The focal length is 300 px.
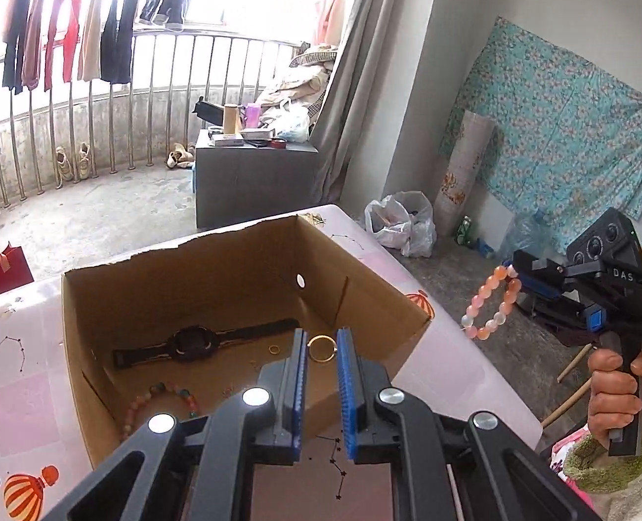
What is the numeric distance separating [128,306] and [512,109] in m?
1.766

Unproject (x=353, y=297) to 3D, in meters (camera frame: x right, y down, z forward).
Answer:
(0.033, 0.038, 0.311)

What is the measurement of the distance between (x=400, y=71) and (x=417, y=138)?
36.0 cm

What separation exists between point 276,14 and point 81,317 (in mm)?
2156

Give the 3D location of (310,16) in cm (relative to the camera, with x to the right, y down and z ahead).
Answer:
(-6.7, -165.8, 156.8)

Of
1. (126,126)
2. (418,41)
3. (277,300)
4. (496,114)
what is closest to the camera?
(277,300)

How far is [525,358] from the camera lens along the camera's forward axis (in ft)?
3.183

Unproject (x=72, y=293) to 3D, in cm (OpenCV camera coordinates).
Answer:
(-23.1, 2.9, 21.3)

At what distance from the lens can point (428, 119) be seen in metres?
1.363

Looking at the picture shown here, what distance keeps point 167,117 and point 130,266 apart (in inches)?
75.51

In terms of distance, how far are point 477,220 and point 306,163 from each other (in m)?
1.038

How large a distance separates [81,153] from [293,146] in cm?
140.7

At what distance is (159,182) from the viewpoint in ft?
5.229

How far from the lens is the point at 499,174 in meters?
1.413

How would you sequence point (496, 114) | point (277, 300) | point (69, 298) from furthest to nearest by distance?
point (496, 114) → point (277, 300) → point (69, 298)

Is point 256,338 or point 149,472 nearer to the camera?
point 149,472

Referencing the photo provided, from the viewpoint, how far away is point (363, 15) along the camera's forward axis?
1.039 meters

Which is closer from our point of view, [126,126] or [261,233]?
[261,233]

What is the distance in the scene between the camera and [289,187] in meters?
1.289

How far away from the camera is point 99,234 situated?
1.115 meters

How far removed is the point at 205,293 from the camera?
331 mm

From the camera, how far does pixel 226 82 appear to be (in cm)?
178.1

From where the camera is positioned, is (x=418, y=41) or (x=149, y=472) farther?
(x=418, y=41)
